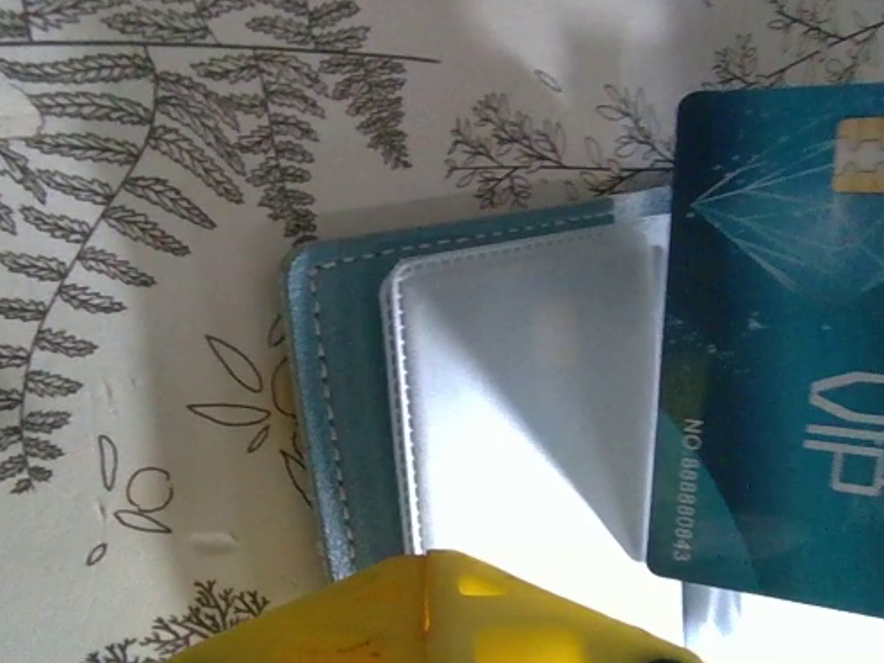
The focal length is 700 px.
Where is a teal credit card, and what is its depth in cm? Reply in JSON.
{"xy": [818, 483], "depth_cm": 11.0}
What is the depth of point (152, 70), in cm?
8.2
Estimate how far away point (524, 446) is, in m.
0.115
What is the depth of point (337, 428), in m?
0.098
